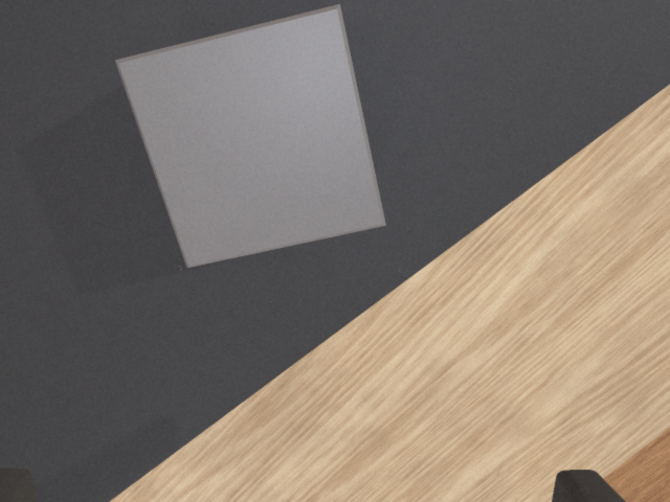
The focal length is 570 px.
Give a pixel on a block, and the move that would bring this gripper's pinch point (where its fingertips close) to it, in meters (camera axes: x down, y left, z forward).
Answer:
[257,136], offset (-0.078, 0.012, 0.033)

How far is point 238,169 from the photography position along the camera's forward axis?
0.496ft

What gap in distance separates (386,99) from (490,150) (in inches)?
1.65

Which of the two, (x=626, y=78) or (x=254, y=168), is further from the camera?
(x=626, y=78)

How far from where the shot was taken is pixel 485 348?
236mm

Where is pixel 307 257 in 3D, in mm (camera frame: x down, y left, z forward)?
(3, 11, 222)

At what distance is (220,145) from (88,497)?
203 millimetres

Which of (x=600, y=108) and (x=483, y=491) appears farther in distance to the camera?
(x=483, y=491)

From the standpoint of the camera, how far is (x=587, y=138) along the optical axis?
0.20 m

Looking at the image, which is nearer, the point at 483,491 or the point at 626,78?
the point at 626,78

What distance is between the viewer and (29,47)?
0.20m

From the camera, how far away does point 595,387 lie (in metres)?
0.24

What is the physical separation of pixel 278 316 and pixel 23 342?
4.22 inches

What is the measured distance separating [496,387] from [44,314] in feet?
0.62

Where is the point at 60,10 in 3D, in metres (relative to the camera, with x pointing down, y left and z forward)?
(-0.081, 0.092, 0.191)

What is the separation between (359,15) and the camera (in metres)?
0.19

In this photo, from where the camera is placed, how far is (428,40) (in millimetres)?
193

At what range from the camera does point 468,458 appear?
0.26 metres
